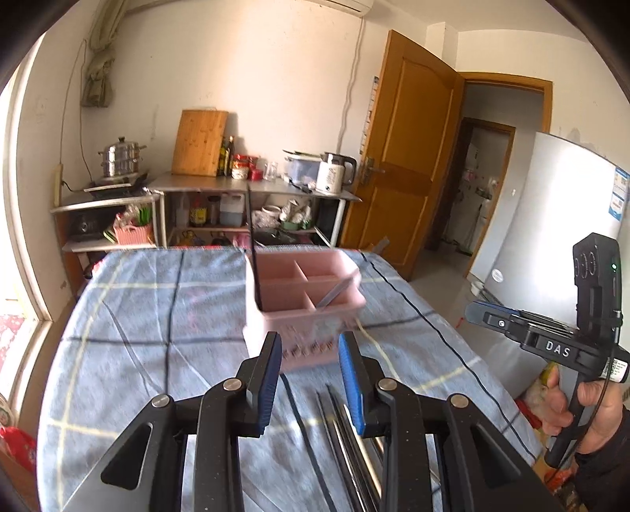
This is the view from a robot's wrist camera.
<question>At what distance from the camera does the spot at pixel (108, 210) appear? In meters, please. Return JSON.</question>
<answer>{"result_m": 0.974}</answer>
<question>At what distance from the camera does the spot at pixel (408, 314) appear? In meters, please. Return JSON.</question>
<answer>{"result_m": 0.497}</answer>
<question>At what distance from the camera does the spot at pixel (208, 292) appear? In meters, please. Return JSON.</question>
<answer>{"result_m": 0.433}</answer>
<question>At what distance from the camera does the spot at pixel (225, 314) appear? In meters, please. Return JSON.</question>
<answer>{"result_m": 0.393}</answer>
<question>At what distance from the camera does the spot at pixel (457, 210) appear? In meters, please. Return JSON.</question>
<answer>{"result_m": 3.052}</answer>
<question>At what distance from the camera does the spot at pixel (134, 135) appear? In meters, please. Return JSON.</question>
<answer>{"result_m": 1.055}</answer>
